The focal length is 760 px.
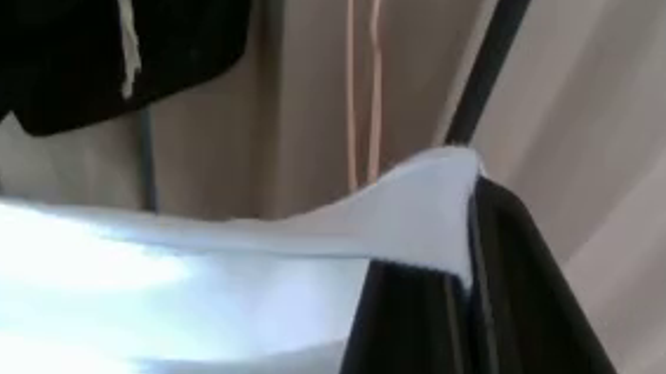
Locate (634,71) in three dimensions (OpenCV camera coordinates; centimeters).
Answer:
(30.1, -11.5, 74.6)

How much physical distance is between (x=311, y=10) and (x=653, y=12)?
1.095 feet

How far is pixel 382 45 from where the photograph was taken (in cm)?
88.5

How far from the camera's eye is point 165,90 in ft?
2.843

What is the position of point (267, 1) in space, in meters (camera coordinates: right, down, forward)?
(-0.067, -0.196, 0.830)

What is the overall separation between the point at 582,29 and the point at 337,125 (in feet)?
1.095

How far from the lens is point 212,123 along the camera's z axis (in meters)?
1.040

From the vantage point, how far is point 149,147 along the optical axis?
1103 mm

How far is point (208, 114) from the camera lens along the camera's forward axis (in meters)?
1.023

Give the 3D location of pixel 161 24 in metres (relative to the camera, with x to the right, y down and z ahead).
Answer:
(-0.161, -0.153, 0.751)

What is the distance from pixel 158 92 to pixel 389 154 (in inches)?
11.74

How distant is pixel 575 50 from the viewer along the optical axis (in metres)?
0.796

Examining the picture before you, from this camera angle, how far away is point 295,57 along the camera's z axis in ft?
2.775

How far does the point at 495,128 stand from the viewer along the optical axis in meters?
0.898

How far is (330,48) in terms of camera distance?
2.798ft

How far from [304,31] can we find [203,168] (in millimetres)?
359

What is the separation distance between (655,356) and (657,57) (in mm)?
509
